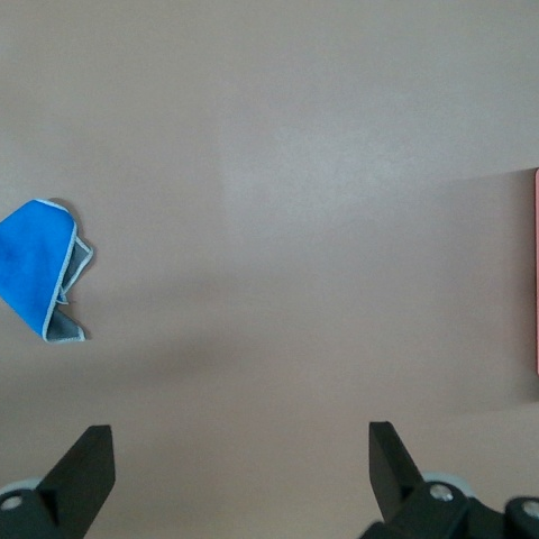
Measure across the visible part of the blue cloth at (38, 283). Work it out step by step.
True span ≈ 13.0 cm
Endpoints: (11, 305), (86, 245)
Span in pixels = √((86 - 11)² + (305 - 245)²) = 96 px
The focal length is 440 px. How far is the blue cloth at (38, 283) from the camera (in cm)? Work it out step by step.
Distance from the camera = focal length · true span / span in pixels = 440 · 13.0 / 96 = 59.6 cm
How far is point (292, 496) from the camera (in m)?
0.640
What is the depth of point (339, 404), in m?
0.625
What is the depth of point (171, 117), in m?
0.577
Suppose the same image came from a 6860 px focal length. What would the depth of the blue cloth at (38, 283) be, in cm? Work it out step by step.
Distance from the camera = focal length · true span / span in pixels = 6860 · 13.0 / 96 = 929.0 cm
